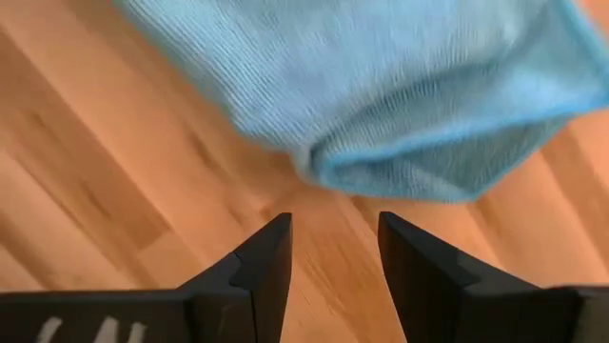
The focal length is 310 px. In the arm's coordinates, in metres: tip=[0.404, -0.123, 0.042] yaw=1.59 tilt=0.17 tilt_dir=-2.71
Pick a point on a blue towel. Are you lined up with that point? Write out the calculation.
Blue towel: at (409, 93)
Where the gripper would land: (335, 194)
Error right in the picture ≈ 0.032 m
Error up in the picture ≈ 0.047 m
Picture right, in the arm's axes = (cos(yaw), sin(yaw)) = (cos(1.59), sin(1.59)) = (-0.019, 1.000)
Picture up, in the arm's axes = (-sin(yaw), cos(yaw)) = (-1.000, -0.019)
Move = error right × picture right + error up × picture up = 0.032 × (-0.019, 1.000) + 0.047 × (-1.000, -0.019) = (-0.048, 0.031) m
Goal = tip + move = (0.404, -0.123) + (-0.048, 0.031) = (0.356, -0.092) m
Length of the move = √((-0.048)² + 0.031²) = 0.057 m
Lined up (within 0.02 m)? 0.057 ≥ 0.02, so no
